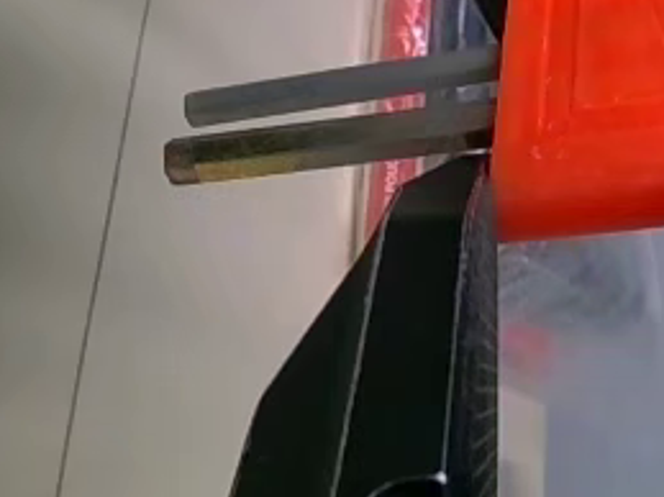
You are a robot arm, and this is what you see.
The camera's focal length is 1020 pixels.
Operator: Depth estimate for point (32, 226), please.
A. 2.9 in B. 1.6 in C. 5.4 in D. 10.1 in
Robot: D. 10.1 in
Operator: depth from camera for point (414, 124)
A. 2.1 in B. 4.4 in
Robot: B. 4.4 in
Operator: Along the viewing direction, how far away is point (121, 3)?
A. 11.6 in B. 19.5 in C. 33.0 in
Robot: A. 11.6 in
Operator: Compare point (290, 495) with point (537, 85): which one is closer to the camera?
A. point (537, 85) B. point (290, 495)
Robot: B. point (290, 495)
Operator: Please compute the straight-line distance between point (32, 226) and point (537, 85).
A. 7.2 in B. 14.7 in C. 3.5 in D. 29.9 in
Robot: A. 7.2 in
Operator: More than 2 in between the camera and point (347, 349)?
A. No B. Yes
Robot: B. Yes
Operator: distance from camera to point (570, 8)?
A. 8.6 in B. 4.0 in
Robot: B. 4.0 in
